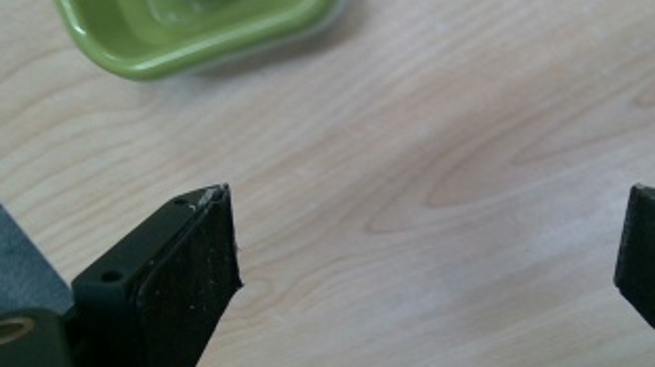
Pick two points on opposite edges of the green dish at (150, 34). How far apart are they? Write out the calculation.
True size ≈ 8.6 cm
Opposite edges: (61, 14), (334, 14)
Size in pixels = 334 − 61 = 273 px
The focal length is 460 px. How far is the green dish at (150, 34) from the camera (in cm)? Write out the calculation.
Distance = focal length × true size / size in pixels = 460 × 8.6 / 273 = 14.5 cm
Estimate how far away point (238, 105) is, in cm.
18.6
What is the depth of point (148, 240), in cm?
7.4
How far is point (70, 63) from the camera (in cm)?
18.5
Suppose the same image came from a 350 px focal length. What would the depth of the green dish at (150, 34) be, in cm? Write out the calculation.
Distance = focal length × true size / size in pixels = 350 × 8.6 / 273 = 11.0 cm
